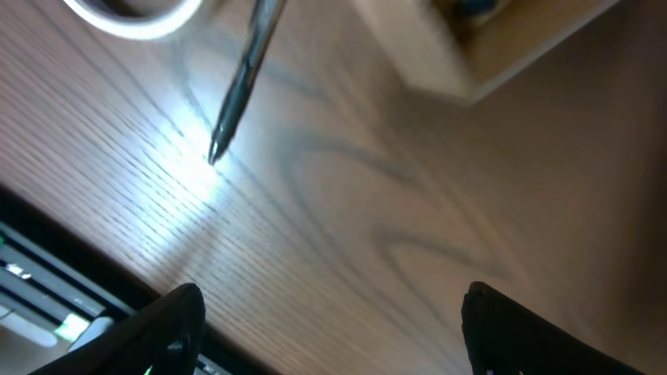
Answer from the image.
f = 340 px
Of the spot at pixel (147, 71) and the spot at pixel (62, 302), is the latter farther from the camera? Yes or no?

yes

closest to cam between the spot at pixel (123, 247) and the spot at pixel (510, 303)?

the spot at pixel (510, 303)

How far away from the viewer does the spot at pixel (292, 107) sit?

22.1 centimetres

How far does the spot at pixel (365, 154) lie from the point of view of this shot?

23.2 centimetres

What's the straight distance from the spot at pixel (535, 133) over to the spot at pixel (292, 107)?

16.5 centimetres

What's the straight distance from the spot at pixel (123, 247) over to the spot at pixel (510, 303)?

26.5 centimetres

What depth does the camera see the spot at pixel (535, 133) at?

22.9 centimetres

